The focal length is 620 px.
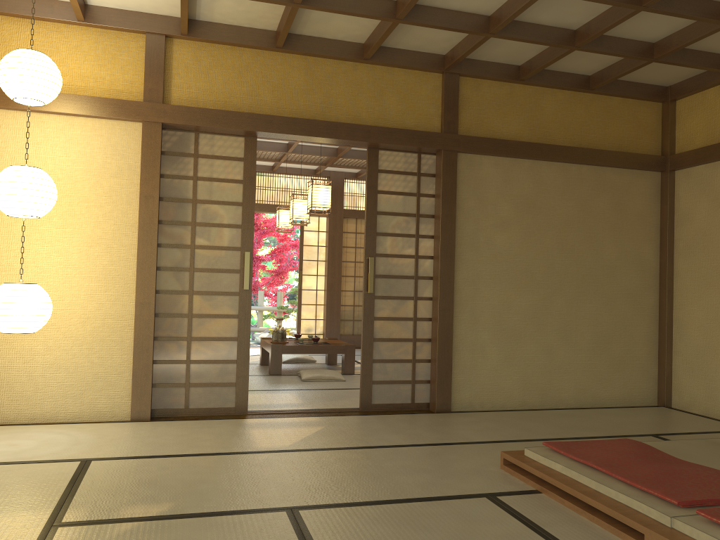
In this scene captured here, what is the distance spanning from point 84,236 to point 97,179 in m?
0.43

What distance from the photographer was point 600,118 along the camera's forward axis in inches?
229

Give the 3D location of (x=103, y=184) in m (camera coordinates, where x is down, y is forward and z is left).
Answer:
(-0.63, 4.61, 1.90)

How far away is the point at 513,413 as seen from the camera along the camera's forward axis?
530cm

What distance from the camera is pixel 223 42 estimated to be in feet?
15.8

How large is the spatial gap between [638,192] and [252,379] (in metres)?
4.36

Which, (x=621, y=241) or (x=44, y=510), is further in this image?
(x=621, y=241)

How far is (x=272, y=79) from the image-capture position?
196 inches

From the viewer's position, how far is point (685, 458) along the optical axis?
3.41m

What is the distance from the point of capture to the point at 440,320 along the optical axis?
5275 mm

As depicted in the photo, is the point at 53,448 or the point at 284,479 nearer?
the point at 284,479

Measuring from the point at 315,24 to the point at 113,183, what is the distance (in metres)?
1.94

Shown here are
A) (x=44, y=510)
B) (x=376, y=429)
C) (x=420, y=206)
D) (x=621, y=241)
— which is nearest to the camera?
(x=44, y=510)

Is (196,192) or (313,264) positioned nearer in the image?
(196,192)

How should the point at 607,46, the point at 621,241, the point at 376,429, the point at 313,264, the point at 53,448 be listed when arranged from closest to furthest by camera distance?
the point at 53,448, the point at 376,429, the point at 607,46, the point at 621,241, the point at 313,264

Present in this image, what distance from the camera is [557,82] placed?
221 inches

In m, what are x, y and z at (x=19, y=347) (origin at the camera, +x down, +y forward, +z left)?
(0.55, 4.44, 2.42)

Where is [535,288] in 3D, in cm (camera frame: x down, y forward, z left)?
(17, 559, -157)

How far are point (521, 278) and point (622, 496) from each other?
9.65 feet

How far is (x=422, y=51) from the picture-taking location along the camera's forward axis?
5256 millimetres

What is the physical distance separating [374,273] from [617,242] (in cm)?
237

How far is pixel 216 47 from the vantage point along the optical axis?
4857mm

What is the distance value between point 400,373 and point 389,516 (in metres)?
2.57
